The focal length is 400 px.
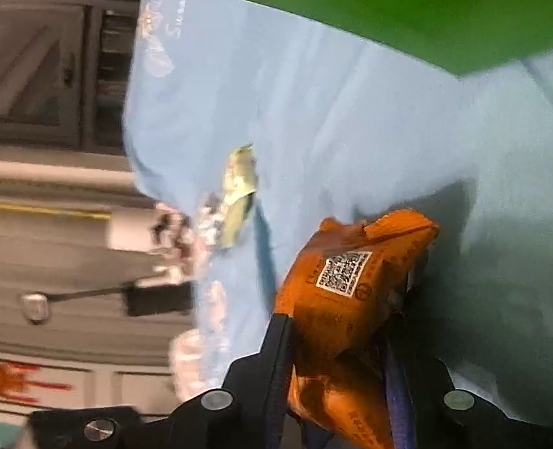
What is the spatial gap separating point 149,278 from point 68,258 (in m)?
0.404

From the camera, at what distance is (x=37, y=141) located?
1.387 metres

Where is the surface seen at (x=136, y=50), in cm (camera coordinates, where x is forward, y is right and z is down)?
(68.2, -27.9, -32.9)

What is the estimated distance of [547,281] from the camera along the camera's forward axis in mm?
77

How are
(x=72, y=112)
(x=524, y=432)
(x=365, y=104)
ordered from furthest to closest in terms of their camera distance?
(x=72, y=112) > (x=365, y=104) > (x=524, y=432)

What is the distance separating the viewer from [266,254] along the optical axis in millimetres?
312

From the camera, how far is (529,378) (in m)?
0.078

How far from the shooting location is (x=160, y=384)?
7.661ft

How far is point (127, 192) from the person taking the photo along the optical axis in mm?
1527

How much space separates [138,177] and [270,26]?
546 mm

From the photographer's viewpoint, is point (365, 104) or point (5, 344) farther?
point (5, 344)

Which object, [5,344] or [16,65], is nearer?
[16,65]

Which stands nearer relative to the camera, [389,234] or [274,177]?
[389,234]

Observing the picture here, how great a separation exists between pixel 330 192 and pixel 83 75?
1.366 metres

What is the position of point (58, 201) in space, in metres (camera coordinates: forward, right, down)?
(1.395, -0.862, -0.084)

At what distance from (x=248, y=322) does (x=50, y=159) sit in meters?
1.409

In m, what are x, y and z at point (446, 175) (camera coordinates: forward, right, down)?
(0.116, 0.053, -0.016)

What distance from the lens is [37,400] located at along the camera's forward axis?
1.968 m

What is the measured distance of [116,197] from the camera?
58.85 inches

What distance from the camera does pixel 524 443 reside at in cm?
5.6

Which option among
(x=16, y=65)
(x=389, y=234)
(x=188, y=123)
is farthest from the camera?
(x=16, y=65)

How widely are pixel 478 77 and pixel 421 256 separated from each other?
0.190ft

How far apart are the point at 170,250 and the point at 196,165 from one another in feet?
0.809
